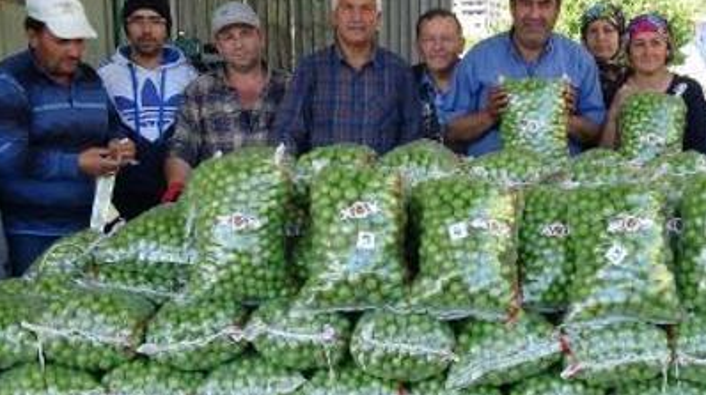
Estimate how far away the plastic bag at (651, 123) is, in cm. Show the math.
Edge pixels: (644, 92), (644, 162)
Actual size ≈ 22.1 cm
Size in the image = 162 − 92 = 70 px
Focal length ≈ 940 px
Distance = focal length × actual size / size in the image = 940 × 22.1 / 70 = 296.8 cm
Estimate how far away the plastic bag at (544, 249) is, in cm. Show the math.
Edge pixels: (547, 184), (544, 313)
Actual size ≈ 29.8 cm
Size in the image = √((547 − 544)² + (313 − 184)²) = 129 px
Distance = focal length × actual size / size in the image = 940 × 29.8 / 129 = 217.1 cm
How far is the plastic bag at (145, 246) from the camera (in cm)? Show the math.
Edge pixels: (160, 204), (160, 301)
Actual size ≈ 22.8 cm
Size in the image = 301 − 204 = 97 px
Distance = focal length × actual size / size in the image = 940 × 22.8 / 97 = 220.9 cm
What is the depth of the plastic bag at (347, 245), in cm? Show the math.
Edge pixels: (351, 163), (351, 311)
Actual size ≈ 31.8 cm
Size in the image = 311 − 163 = 148 px
Distance = focal length × actual size / size in the image = 940 × 31.8 / 148 = 202.0 cm
